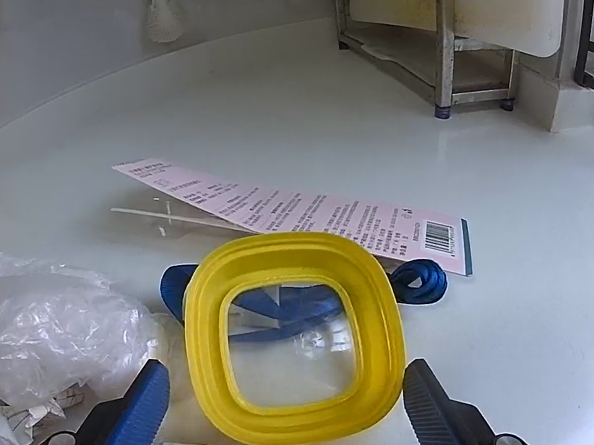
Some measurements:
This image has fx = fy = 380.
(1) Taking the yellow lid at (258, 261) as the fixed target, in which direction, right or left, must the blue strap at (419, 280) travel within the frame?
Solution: left
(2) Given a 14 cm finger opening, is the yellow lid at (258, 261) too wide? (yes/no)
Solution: no
